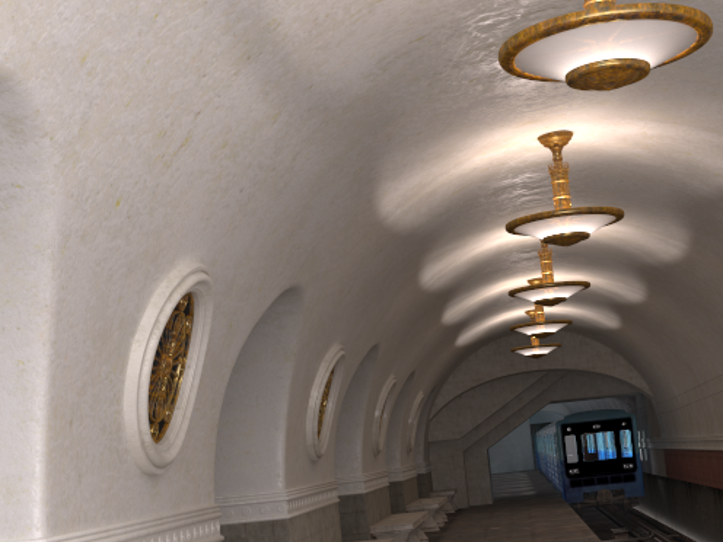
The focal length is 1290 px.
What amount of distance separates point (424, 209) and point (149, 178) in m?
6.16

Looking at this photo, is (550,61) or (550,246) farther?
(550,246)

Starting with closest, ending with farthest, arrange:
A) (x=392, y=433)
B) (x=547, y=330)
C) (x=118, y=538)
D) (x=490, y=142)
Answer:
(x=118, y=538)
(x=490, y=142)
(x=547, y=330)
(x=392, y=433)

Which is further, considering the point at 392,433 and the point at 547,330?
the point at 392,433

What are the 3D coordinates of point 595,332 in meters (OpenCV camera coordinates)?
(5.13, 1.36, 28.11)

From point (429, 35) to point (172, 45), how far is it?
2.49m

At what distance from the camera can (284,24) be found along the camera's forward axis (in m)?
6.27

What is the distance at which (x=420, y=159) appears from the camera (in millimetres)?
10304

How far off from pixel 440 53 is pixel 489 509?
73.8 ft

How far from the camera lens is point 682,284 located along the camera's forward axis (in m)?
17.4

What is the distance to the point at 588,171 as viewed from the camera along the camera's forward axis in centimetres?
1259

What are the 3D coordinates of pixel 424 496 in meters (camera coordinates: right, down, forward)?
(1.45, 5.14, 29.19)

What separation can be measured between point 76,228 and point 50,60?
1.06 m

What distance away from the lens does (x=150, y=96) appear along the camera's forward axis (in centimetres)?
565

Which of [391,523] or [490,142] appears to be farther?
[391,523]

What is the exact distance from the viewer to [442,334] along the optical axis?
72.4 feet

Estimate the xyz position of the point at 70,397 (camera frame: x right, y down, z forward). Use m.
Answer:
(-1.35, 0.59, 6.02)

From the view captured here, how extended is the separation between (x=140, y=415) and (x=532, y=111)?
459 centimetres

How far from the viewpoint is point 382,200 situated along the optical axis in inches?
421

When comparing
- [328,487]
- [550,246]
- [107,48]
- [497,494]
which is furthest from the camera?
[497,494]

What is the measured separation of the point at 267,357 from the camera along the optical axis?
11.4 m

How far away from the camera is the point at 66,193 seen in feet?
17.6

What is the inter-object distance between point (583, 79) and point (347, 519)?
12.2 metres
